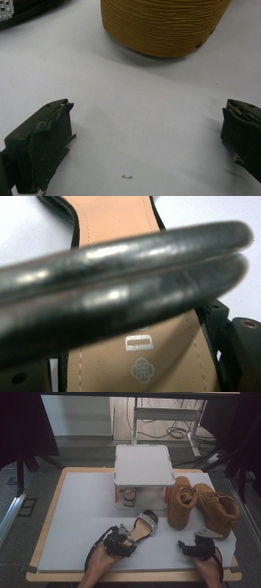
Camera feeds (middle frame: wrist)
point (179, 223) camera range: 14.8 cm
camera-to-point (240, 353) distance: 6.4 cm
line length point (240, 353) to point (59, 223): 13.3 cm
